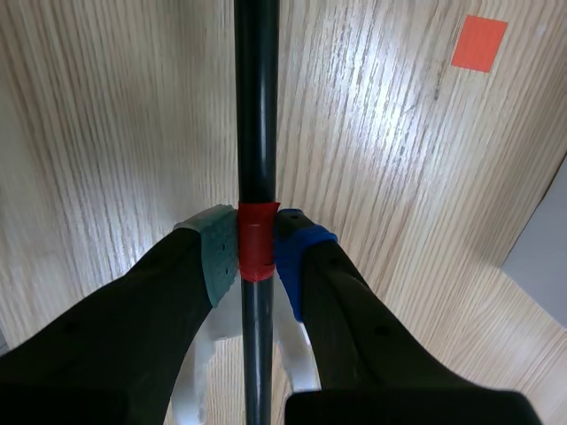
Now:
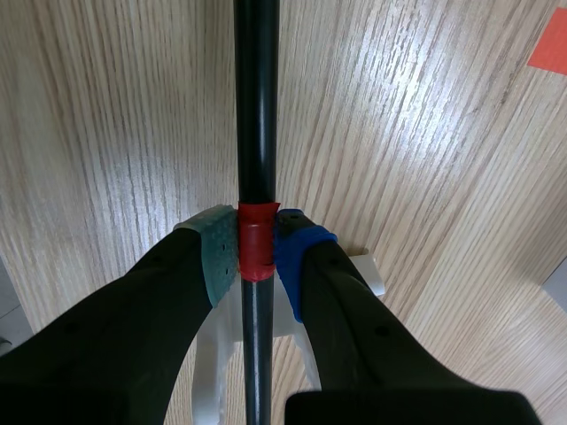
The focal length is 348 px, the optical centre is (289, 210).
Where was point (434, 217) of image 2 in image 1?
[390, 208]
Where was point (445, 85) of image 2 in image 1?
[382, 86]
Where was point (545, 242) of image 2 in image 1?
[496, 225]
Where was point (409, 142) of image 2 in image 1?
[357, 140]
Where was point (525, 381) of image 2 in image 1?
[503, 365]
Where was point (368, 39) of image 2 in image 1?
[307, 50]
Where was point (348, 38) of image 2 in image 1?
[290, 50]
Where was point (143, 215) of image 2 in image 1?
[116, 225]
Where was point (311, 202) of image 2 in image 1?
hidden
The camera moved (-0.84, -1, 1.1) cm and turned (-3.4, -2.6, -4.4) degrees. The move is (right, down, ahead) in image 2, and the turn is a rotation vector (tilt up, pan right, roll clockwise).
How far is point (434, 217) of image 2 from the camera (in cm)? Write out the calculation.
Match in image 1: (390, 208)
Lens distortion: small
Without the rotation = (390, 208) rotated by (3.4, 2.6, 4.4) degrees = (408, 196)
Parallax in x = 408 - 434 = -26 px
Pixels from centre = 408 - 289 = 119 px
Depth = (focal length * move right - pixels from centre * move ahead) / parallax = (348 * (-0.84) - 119 * 1.1) / (-26) = (-292.32 - 130.9) / (-26) = -423.22 / (-26) = 16.3 cm
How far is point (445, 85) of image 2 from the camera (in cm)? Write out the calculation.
Match in image 1: (382, 86)
Lens distortion: small
Without the rotation = (382, 86) rotated by (3.4, 2.6, 4.4) degrees = (412, 69)
Parallax in x = 412 - 445 = -33 px
Pixels from centre = 412 - 289 = 123 px
Depth = (focal length * move right - pixels from centre * move ahead) / parallax = (348 * (-0.84) - 123 * 1.1) / (-33) = (-292.32 - 135.3) / (-33) = -427.62 / (-33) = 13.0 cm
